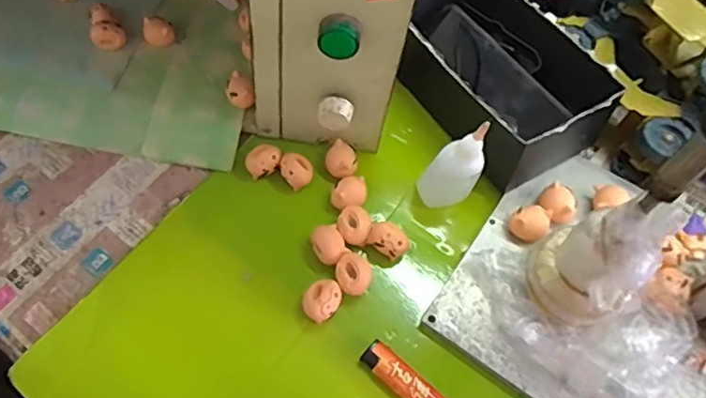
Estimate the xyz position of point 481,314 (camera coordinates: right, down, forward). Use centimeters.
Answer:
(9.2, 8.4, 44.2)

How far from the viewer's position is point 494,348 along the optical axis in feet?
1.415

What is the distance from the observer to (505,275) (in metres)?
0.451

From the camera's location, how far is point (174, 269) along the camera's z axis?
1.444 ft

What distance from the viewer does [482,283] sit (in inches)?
17.94

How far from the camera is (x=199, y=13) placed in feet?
1.834

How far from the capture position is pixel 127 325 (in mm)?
418

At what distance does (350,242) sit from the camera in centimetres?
45.0

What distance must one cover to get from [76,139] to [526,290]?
1.282 feet

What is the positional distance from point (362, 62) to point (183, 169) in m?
0.186

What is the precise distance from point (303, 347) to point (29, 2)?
0.437 m

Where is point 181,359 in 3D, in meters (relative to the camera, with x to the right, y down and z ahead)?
(-0.125, 0.116, 0.419)

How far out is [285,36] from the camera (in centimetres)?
39.2

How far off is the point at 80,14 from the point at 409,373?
0.445 m

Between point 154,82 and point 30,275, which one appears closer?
point 30,275

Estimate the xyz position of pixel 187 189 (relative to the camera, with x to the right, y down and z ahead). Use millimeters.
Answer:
(-140, -8, 481)

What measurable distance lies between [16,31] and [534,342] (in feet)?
1.753

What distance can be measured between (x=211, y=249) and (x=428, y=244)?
172 mm

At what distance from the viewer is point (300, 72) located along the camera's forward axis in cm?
42.4

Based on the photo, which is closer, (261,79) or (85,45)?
(261,79)

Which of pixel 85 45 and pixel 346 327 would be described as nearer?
pixel 346 327
